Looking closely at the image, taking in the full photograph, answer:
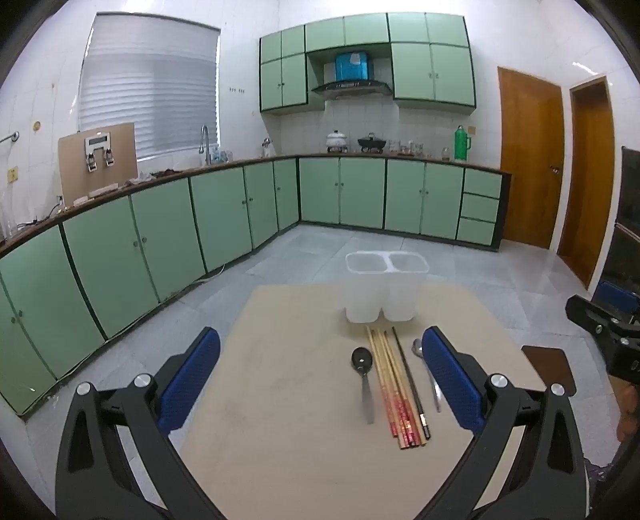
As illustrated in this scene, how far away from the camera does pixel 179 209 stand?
4.285 ft

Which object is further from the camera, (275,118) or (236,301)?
(275,118)

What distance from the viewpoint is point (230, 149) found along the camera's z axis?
223.6cm

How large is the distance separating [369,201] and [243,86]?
6.289 feet

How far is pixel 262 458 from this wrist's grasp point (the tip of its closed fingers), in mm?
241

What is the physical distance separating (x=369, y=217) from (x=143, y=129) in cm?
222.8

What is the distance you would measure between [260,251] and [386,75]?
2389 mm

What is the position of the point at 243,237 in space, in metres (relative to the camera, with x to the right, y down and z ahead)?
(-0.623, -0.191, 1.889)

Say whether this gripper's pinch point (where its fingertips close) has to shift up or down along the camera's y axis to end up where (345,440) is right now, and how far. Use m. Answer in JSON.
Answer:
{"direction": "down", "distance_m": 0.193}

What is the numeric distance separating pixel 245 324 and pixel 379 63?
3002 mm

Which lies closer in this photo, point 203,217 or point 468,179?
point 203,217

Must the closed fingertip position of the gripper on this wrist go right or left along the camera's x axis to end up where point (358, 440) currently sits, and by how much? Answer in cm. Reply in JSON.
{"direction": "right", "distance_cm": 4.7}

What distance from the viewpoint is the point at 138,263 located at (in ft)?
3.603

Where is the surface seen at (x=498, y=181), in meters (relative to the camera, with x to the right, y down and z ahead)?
(1.577, -0.719, 1.684)

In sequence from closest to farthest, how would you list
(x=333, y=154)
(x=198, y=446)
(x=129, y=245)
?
(x=198, y=446)
(x=129, y=245)
(x=333, y=154)

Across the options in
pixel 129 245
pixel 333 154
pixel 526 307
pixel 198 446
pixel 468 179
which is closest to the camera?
pixel 198 446

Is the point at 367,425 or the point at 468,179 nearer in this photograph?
the point at 367,425

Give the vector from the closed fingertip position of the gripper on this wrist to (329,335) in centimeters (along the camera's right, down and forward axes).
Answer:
(1.5, 10.2, 31.0)

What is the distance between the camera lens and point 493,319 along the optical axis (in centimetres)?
43.6

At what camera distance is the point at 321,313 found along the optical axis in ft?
1.636

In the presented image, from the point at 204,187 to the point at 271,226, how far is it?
843 millimetres

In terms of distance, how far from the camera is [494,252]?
195.2 cm

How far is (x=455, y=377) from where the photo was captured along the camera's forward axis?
0.076 m

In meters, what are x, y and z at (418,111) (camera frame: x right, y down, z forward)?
(1.063, -1.649, 2.186)

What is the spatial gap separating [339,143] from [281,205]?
3.017 ft

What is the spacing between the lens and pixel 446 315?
47.0 cm

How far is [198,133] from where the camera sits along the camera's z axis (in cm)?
182.0
